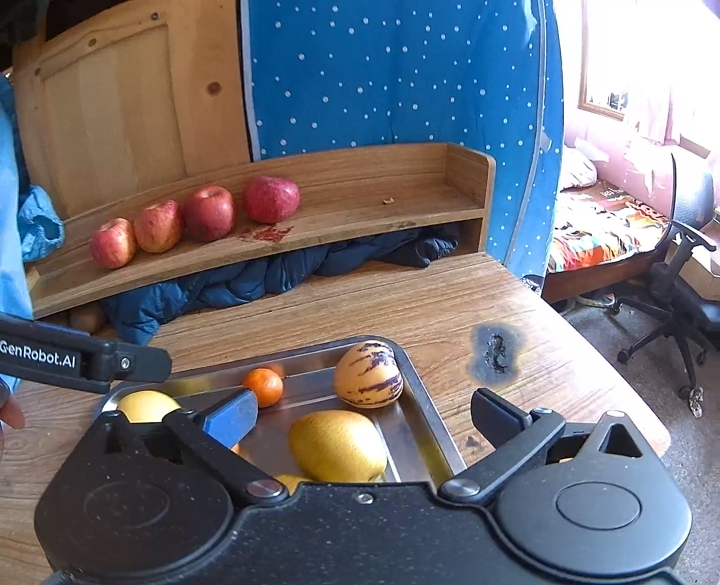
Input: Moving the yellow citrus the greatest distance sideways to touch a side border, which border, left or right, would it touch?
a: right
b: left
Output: a
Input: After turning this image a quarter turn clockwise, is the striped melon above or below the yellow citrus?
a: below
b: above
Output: a
